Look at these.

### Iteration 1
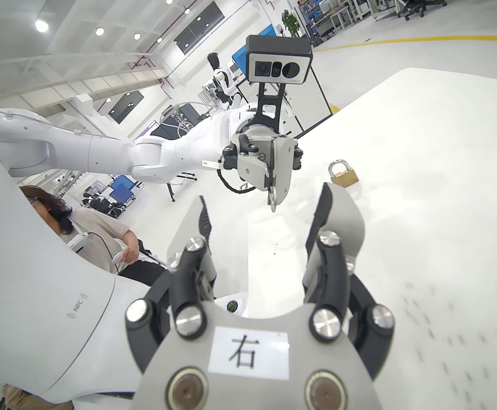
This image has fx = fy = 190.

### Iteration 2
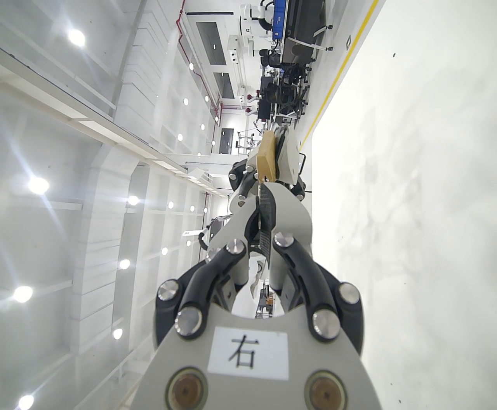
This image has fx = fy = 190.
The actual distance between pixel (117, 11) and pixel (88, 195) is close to 3.6 m.
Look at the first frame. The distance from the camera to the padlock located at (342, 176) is 0.4 m.
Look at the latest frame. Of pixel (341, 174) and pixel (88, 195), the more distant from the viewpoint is pixel (88, 195).
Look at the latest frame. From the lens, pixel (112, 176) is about 3.4 m away.
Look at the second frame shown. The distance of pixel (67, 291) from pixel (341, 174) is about 4.3 m.
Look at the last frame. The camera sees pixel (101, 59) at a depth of 3.2 m.
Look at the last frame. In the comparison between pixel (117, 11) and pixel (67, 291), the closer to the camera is pixel (67, 291).
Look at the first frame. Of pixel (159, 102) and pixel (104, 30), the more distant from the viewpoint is pixel (159, 102).
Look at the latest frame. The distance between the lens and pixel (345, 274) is 0.4 m.
